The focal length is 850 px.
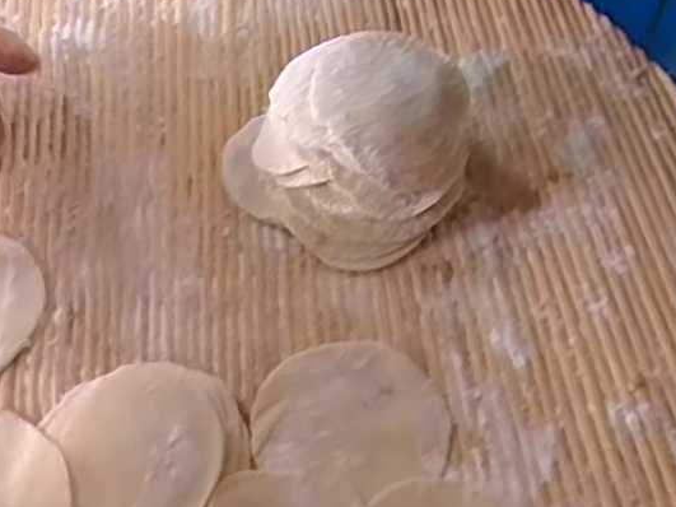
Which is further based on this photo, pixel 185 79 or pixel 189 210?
pixel 185 79

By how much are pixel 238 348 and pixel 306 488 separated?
0.185ft

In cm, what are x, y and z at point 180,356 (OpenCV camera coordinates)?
(-5.5, 3.6, 29.5)

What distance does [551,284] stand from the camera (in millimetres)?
314

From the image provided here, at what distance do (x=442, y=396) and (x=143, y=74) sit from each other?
0.186 meters

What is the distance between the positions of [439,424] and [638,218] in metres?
0.117

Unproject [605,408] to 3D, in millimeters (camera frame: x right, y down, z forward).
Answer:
(90, 52, 290)

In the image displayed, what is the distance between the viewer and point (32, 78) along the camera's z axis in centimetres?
35.0

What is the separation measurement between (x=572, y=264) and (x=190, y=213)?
145 millimetres

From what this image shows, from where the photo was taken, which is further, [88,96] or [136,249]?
[88,96]

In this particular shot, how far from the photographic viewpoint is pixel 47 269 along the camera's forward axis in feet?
1.015

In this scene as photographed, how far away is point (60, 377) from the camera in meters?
0.290

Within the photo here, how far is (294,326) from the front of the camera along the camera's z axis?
304 millimetres

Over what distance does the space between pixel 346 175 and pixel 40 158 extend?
0.128 m

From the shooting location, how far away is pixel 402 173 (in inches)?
11.53

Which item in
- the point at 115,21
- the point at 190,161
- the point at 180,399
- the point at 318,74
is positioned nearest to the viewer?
the point at 180,399

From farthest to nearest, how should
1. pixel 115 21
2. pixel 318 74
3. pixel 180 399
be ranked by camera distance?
1. pixel 115 21
2. pixel 318 74
3. pixel 180 399

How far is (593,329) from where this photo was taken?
30.5 centimetres

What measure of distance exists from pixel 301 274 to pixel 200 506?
0.093m

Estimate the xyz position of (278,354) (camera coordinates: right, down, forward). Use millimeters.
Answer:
(-21, 36, 298)

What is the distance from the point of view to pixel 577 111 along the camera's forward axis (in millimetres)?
356

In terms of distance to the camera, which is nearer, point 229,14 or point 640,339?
point 640,339

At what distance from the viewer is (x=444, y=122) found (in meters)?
0.302
